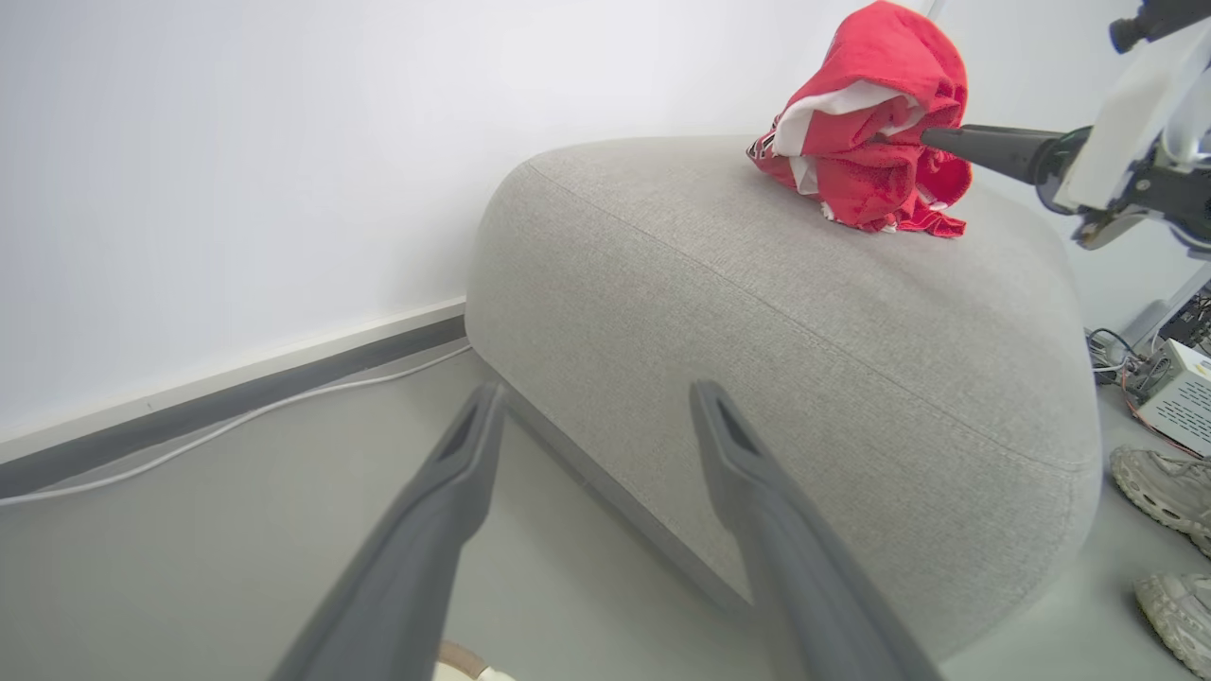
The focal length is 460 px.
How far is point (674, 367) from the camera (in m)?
0.36
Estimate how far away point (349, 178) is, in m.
0.48
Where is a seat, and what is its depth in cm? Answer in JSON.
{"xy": [758, 311], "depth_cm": 32.8}
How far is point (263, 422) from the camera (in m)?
0.53
